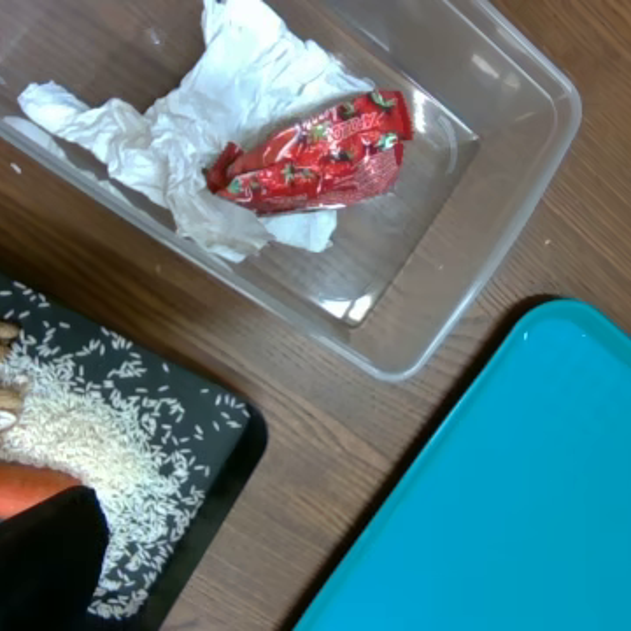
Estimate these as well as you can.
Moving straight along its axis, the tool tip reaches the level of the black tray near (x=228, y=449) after 222 mm.
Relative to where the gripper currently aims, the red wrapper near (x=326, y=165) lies 28 mm left and 10 mm up.
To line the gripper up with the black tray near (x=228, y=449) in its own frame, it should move 97 mm left and 167 mm down.
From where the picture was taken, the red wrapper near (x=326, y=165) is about 308 mm away.
